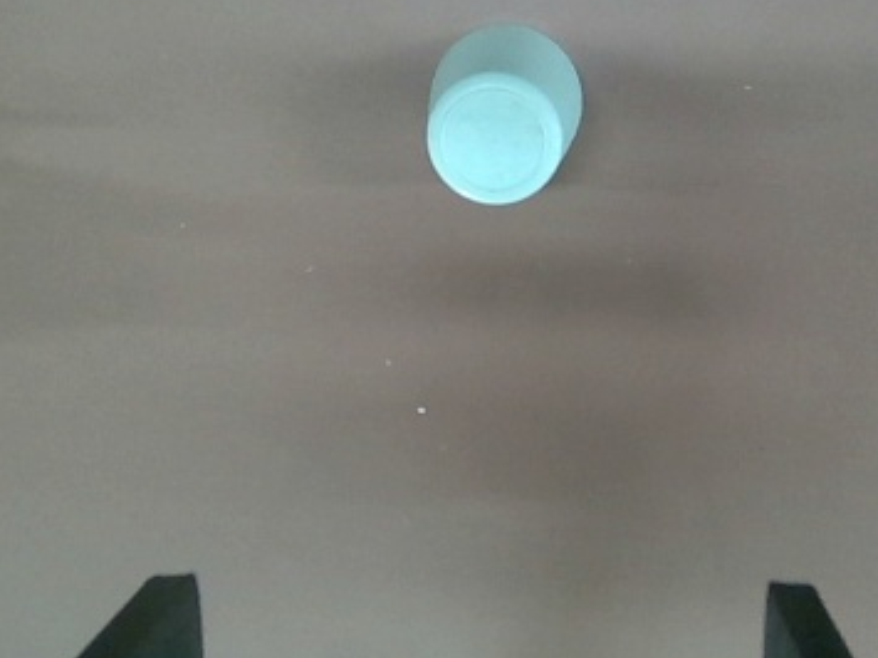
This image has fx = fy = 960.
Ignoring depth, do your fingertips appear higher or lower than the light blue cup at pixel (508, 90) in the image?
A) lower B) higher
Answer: A
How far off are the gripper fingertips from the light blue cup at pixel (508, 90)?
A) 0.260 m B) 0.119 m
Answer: A
